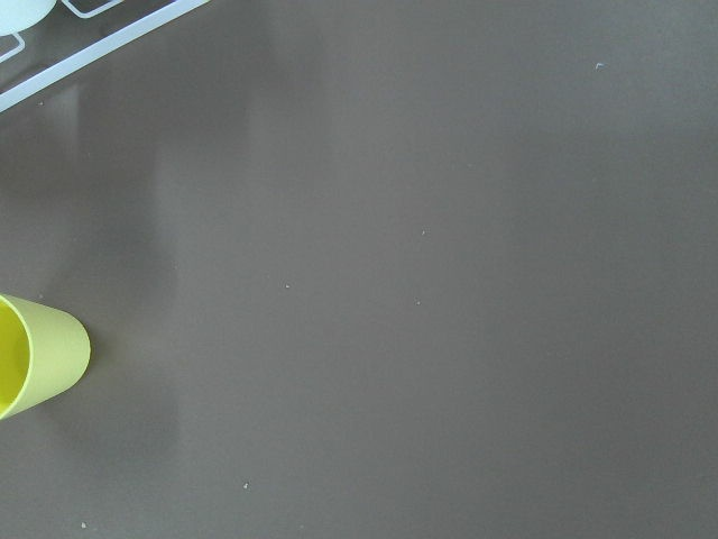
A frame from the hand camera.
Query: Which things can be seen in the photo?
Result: Yellow cup, white rack, part of a pale rounded object, grey surface
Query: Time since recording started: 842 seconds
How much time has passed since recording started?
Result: 842 seconds
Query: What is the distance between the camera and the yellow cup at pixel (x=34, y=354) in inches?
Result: Around 11.2 inches
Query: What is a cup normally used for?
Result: A cup is normally used for holding drinks.
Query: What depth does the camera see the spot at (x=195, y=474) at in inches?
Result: Around 13.5 inches
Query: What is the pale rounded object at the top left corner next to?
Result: It is next to the white rack.
